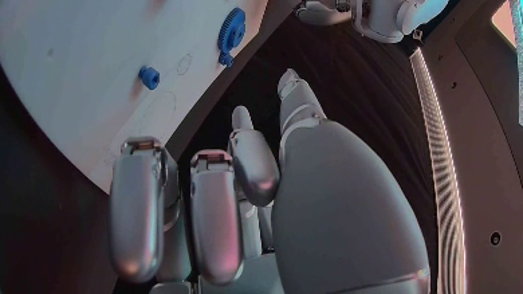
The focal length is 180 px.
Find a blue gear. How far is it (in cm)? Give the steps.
Pixel: (231, 32)
Endpoints: (219, 62), (242, 10)
Size in the image = √((242 - 219)² + (62 - 10)²) = 57 px
Real size ≈ 7.6 cm
Depth = focal length × real size / size in the image = 180 × 7.6 / 57 = 24.0 cm
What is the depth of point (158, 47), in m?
0.123
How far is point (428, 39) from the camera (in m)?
2.392
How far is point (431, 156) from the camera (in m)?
1.523
